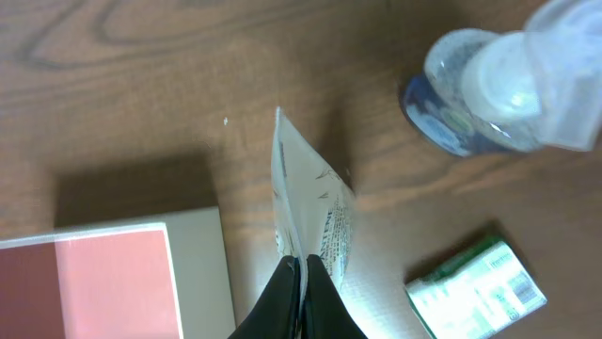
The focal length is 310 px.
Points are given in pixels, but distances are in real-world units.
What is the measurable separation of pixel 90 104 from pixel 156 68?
8.2cm

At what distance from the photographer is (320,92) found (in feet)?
0.918

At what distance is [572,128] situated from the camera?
0.103m

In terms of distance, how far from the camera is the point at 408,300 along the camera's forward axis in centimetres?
26.7

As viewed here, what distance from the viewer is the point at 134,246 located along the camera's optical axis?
304mm

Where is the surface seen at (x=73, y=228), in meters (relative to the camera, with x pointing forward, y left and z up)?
(0.316, 0.235, -0.063)

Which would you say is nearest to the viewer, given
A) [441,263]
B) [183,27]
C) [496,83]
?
[496,83]

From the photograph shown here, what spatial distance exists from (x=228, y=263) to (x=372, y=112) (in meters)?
0.195

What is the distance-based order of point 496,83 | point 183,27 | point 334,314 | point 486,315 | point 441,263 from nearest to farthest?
point 334,314
point 496,83
point 486,315
point 441,263
point 183,27

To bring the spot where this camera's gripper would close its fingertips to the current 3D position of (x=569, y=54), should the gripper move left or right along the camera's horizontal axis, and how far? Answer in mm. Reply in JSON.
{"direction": "right", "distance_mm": 92}

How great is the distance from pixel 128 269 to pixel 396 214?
0.877 ft

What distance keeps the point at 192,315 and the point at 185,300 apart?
1.4 centimetres

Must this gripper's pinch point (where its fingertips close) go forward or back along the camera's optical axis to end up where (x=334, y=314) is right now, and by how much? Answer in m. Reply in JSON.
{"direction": "back", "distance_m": 0.032}

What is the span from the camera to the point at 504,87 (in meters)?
0.138

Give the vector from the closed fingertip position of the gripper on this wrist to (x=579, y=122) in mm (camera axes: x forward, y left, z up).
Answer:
(7, -95, 50)

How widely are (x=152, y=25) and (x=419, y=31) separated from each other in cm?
25.6

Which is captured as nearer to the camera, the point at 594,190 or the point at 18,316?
the point at 594,190

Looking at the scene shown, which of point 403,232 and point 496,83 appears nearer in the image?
point 496,83

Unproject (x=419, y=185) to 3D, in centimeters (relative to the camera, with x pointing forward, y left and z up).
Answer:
(26.6, -10.6, -1.5)

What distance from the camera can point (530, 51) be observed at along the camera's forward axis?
0.109 metres

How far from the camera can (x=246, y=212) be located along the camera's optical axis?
0.289 meters

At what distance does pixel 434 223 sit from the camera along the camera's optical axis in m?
0.264

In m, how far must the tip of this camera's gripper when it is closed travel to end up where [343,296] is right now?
0.202

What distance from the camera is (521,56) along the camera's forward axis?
0.419 feet

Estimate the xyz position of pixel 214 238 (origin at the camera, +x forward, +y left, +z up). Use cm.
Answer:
(27.1, 7.4, -6.3)

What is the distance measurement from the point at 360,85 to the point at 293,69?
0.210 feet
